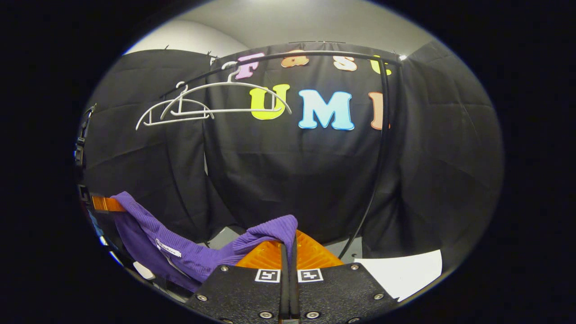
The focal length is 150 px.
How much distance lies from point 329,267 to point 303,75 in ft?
3.921

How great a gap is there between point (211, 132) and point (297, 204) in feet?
3.251

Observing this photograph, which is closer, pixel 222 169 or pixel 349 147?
pixel 349 147

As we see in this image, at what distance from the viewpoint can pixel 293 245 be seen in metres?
0.105

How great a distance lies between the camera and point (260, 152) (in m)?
1.023

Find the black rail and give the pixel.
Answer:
[315,53]

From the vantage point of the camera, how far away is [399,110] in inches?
29.25

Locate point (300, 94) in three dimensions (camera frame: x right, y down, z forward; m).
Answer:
(0.085, -0.575, 0.922)

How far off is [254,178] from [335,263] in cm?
103.0

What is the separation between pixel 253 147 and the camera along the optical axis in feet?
3.390

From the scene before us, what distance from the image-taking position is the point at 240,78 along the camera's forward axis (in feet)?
3.373

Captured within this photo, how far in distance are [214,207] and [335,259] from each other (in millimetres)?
1319

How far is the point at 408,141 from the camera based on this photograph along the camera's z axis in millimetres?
740

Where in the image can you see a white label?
(167, 248)

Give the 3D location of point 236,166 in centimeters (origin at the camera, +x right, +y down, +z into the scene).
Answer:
(-41.0, 1.2, 108.5)

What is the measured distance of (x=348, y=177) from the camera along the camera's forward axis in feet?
3.154

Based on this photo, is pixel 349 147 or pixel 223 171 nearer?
pixel 349 147

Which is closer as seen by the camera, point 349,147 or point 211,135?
point 349,147

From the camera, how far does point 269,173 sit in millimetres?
1028
